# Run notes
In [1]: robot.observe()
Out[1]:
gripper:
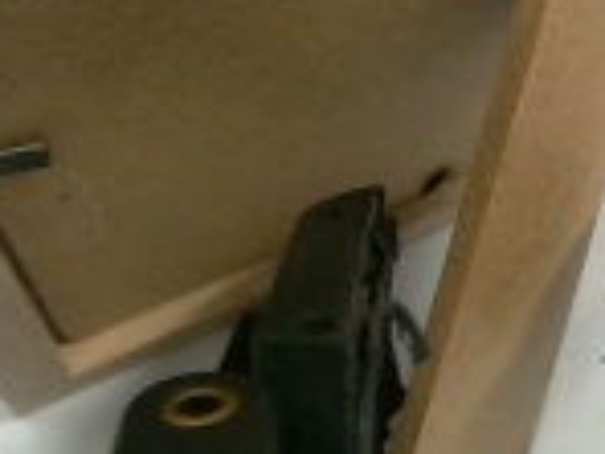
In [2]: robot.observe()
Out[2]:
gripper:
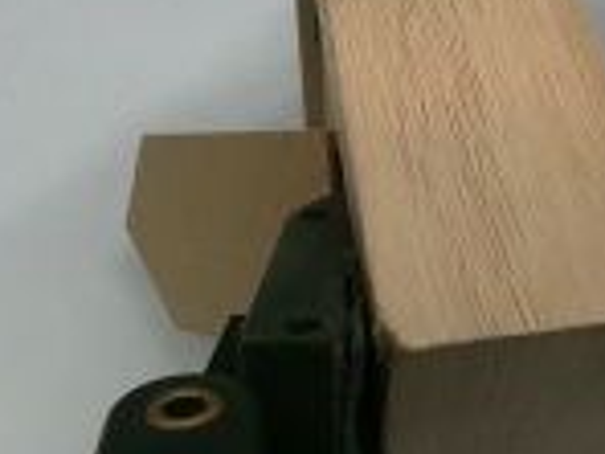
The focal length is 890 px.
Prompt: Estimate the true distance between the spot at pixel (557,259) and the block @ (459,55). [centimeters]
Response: 2.2

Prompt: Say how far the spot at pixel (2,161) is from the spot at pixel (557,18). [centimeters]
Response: 19.6

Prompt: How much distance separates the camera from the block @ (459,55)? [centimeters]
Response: 7.5

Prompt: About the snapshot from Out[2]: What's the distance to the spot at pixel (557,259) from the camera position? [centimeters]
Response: 6.3

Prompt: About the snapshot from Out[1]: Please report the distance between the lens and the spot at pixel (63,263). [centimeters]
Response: 10.5

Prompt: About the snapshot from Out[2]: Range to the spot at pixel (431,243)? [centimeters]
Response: 6.4

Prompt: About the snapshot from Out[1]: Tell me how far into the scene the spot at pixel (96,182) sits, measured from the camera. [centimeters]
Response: 9.4

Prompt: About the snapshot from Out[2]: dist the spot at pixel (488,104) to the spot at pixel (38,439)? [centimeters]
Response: 15.2

